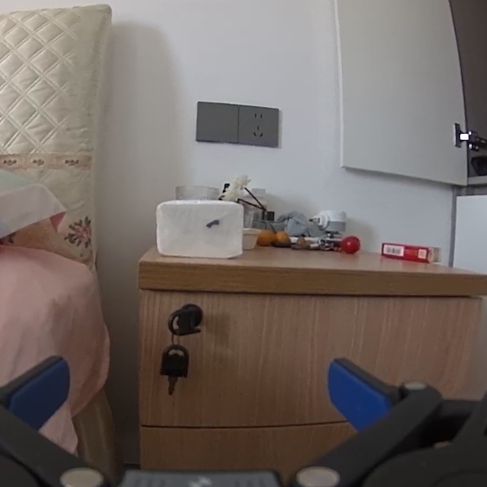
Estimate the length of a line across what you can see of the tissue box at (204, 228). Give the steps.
Actual size ≈ 8.9 cm
Opposite edges: (157, 227), (242, 230)
Size in the image = √((242 - 157)² + (230 - 227)²) = 85 px
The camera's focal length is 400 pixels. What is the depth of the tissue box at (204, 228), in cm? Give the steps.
Distance from the camera = focal length × actual size / size in the image = 400 × 8.9 / 85 = 41.9 cm
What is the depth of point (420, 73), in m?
0.794
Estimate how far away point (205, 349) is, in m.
0.387
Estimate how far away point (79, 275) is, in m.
0.577
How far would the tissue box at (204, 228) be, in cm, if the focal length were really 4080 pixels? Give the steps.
Distance from the camera = focal length × actual size / size in the image = 4080 × 8.9 / 85 = 427.2 cm
